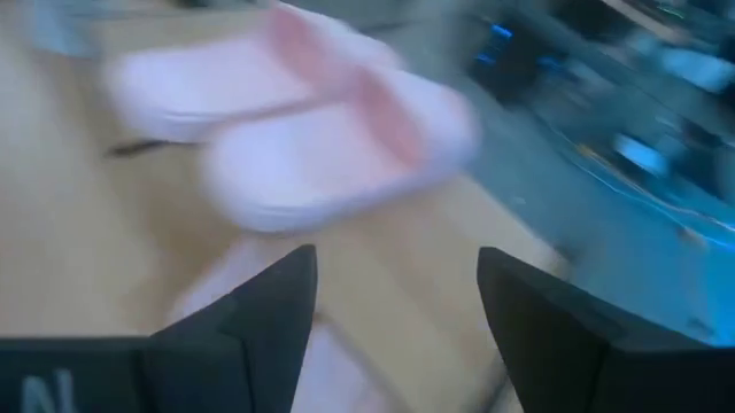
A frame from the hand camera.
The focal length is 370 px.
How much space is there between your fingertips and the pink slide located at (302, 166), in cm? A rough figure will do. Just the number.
16
